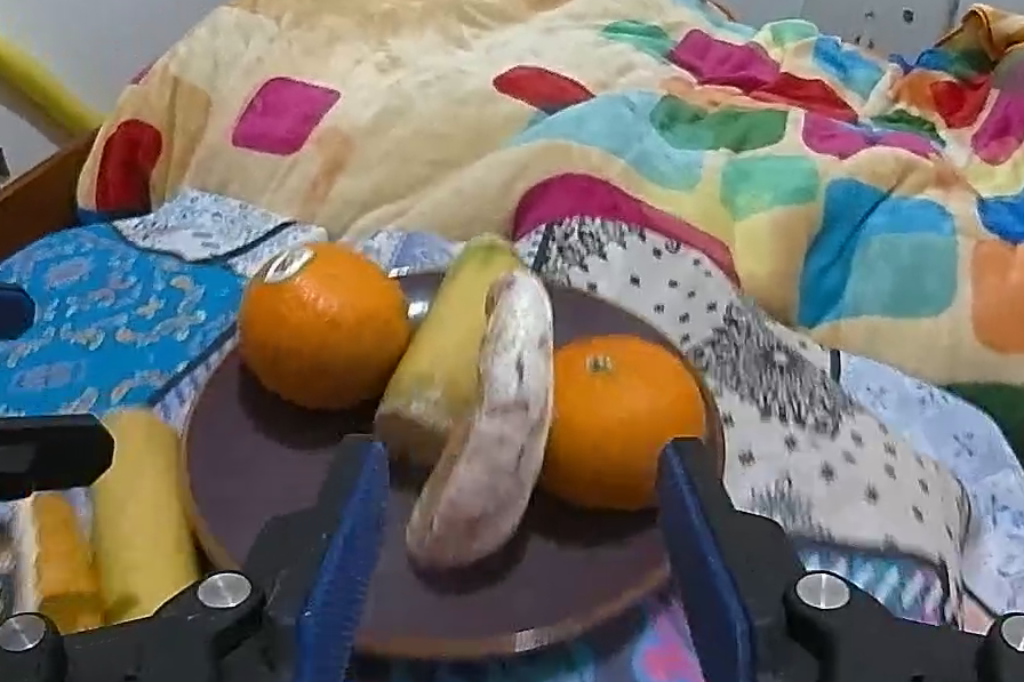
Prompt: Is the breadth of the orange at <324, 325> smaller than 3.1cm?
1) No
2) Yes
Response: 1)

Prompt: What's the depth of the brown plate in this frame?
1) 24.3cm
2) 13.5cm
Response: 1)

